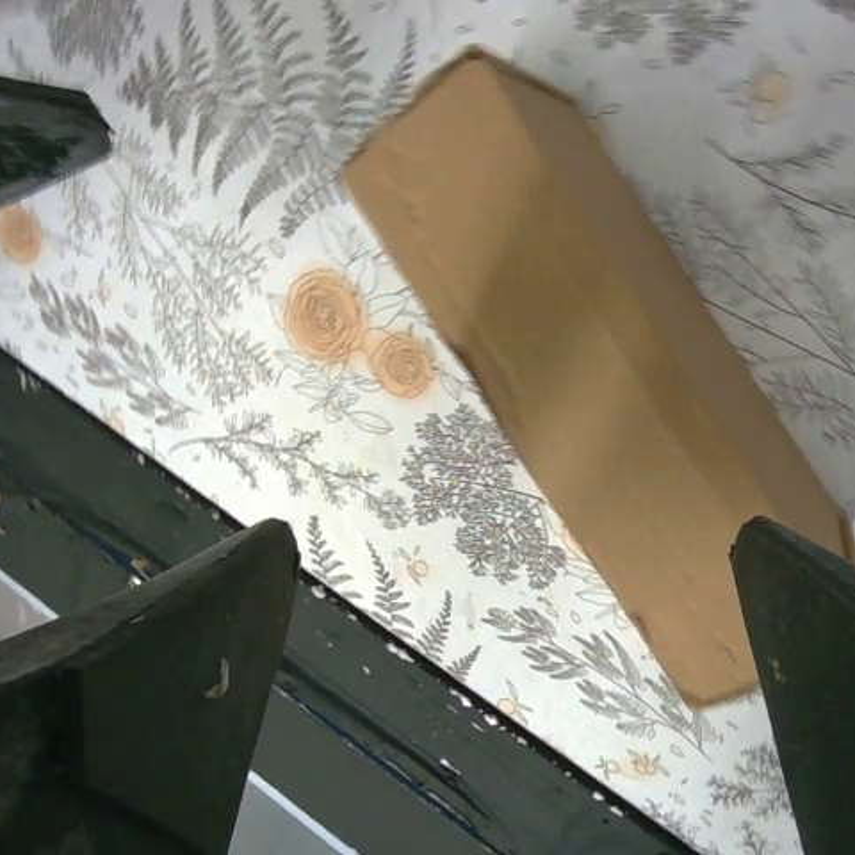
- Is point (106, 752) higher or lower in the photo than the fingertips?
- lower
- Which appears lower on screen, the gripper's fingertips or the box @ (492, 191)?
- the gripper's fingertips
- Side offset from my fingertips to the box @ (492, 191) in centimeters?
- 0.6cm to the left
